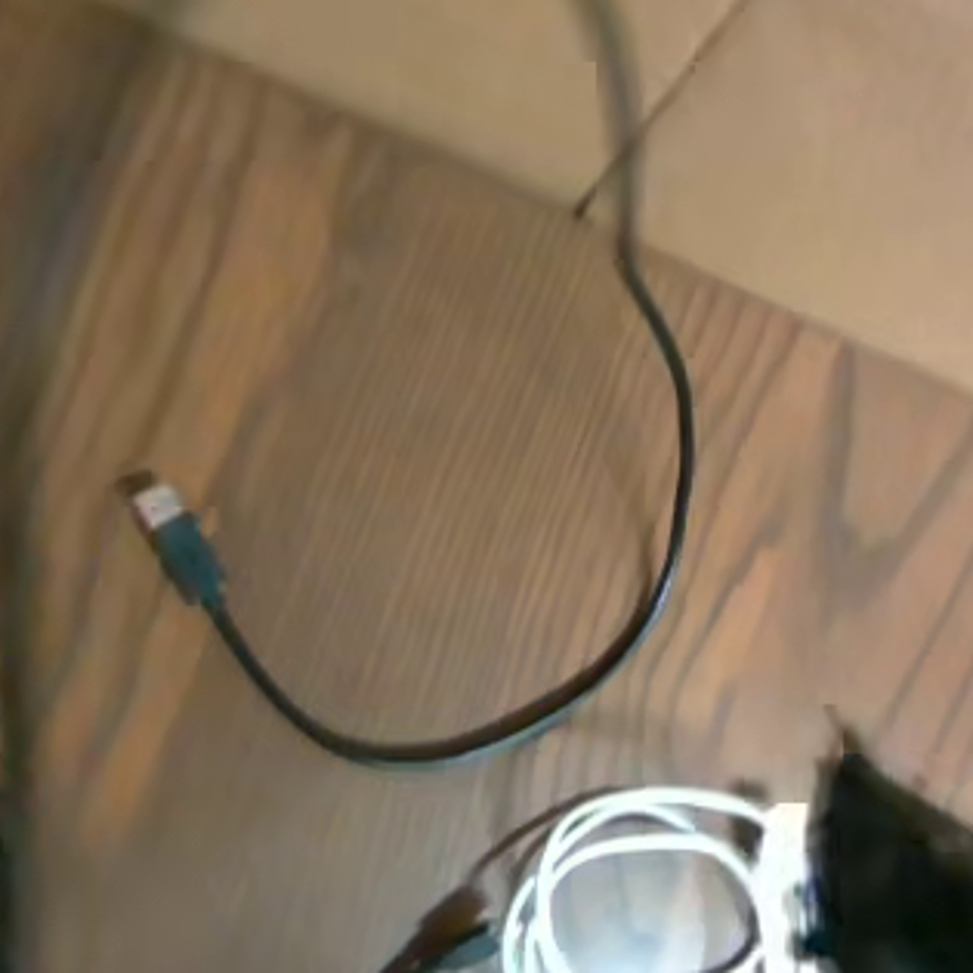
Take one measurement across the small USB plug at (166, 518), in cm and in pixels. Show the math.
Actual size ≈ 5.0 cm
Endpoints: (141, 473), (212, 603)
Apparent size = √((212 - 141)² + (603 - 473)²) = 148 px
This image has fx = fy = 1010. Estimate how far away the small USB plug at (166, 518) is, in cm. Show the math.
Distance = focal length · actual size / apparent size = 1010 · 5.0 / 148 = 34.1 cm
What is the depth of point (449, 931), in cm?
32.8
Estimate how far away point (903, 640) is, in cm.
36.8
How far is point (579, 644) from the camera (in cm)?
35.0
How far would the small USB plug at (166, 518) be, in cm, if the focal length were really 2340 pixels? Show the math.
Distance = focal length · actual size / apparent size = 2340 · 5.0 / 148 = 79.1 cm
